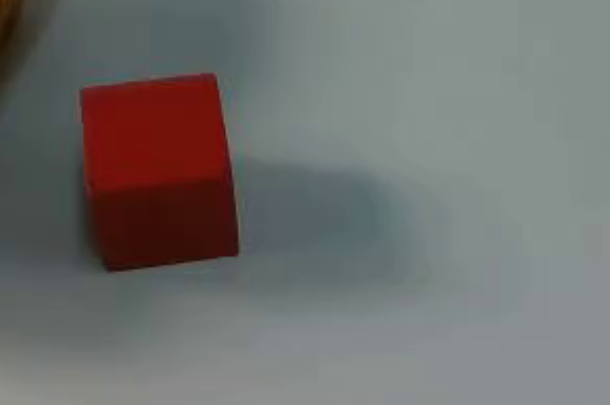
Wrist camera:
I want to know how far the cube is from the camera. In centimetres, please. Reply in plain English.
I'd estimate 42.6 cm.
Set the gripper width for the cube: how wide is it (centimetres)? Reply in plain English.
My estimate is 5.0 cm.
